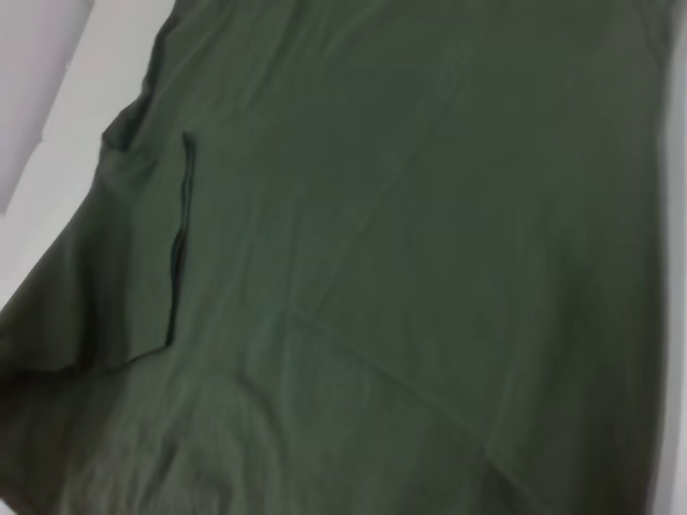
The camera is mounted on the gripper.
ok so pixel <74, 368> and pixel <24, 246>, which one is further away from the camera in this shot
A) pixel <24, 246> B) pixel <74, 368>
A) pixel <24, 246>
I want the one farther from the camera, pixel <265, 176> or pixel <528, 196>.
A) pixel <528, 196> B) pixel <265, 176>
B) pixel <265, 176>
Which is nearer in depth, pixel <114, 116> or pixel <264, 90>?
A) pixel <264, 90> B) pixel <114, 116>
A) pixel <264, 90>
Give me the depth of pixel <527, 203>.
A) 10.3 inches B) 45.5 inches C) 21.7 inches
A) 10.3 inches
Any idea how far pixel <265, 176> is from pixel <24, 246>?
A) 8.3 inches B) 31.7 inches C) 16.3 inches
C) 16.3 inches
